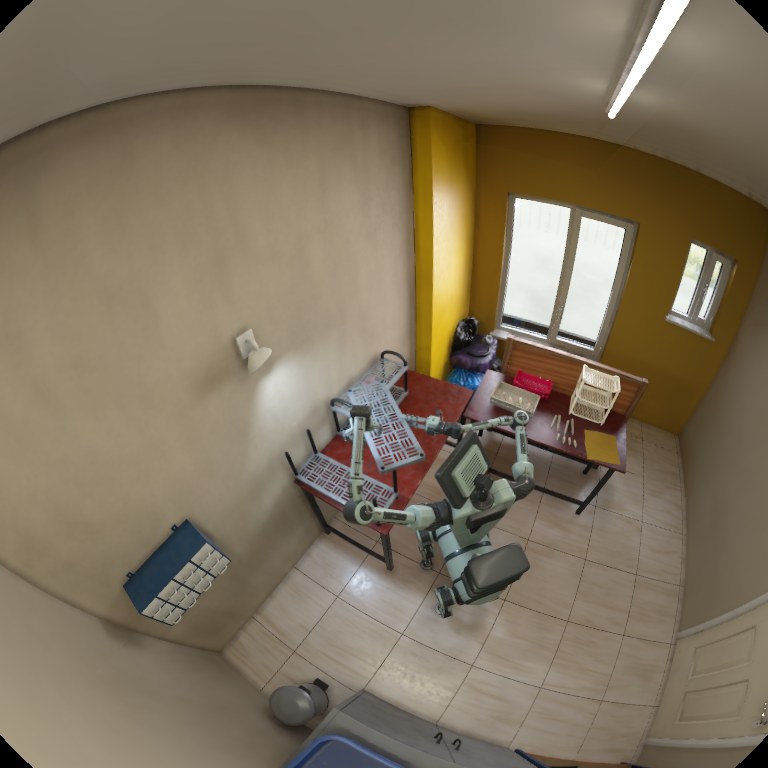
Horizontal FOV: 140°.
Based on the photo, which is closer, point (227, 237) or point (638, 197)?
point (227, 237)

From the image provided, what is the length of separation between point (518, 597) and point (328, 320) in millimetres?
2118

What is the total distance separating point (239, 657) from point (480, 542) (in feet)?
5.80

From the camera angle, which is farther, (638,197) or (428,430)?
(638,197)

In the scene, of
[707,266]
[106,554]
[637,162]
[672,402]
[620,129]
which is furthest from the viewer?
[672,402]

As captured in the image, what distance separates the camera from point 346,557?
6.516 feet

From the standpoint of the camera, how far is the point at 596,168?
5.500ft

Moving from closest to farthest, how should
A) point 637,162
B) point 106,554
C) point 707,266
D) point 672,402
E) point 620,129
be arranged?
point 106,554 → point 620,129 → point 637,162 → point 707,266 → point 672,402

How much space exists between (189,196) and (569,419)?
239.5 centimetres

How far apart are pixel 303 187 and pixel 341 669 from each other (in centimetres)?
258.6

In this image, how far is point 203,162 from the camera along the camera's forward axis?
2.286 feet

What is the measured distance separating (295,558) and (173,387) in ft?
5.20

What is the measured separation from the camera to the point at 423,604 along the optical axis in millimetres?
1689

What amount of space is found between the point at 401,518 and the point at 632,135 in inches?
96.52

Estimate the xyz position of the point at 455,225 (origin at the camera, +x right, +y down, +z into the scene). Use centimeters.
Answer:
(56.1, -124.3, 220.3)

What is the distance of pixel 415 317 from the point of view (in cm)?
241.1

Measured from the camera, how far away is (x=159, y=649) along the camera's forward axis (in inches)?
33.01

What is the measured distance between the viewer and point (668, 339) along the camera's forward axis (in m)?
2.06

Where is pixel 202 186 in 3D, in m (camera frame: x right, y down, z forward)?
(-0.573, -0.624, 0.736)

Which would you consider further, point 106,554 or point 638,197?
point 638,197

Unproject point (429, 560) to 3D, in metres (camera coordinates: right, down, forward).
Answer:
(0.303, 1.175, 1.848)

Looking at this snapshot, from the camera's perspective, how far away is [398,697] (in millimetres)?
1199

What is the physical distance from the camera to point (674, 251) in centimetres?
164.1
